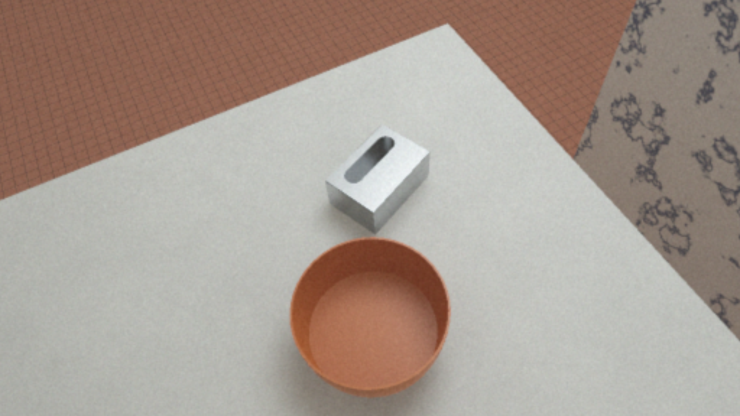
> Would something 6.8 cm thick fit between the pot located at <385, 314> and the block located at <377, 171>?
no
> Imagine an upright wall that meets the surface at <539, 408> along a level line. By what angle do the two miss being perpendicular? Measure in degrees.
0
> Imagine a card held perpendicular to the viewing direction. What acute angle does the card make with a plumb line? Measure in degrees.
58
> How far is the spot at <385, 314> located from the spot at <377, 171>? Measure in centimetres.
12.3
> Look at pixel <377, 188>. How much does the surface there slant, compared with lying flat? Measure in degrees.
0
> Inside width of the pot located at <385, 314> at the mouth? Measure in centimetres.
11.2
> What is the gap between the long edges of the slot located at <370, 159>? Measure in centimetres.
1.7
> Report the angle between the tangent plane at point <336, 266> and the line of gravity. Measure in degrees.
9
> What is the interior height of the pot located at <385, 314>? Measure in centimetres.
4.4
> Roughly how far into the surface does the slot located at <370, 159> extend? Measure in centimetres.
3.1
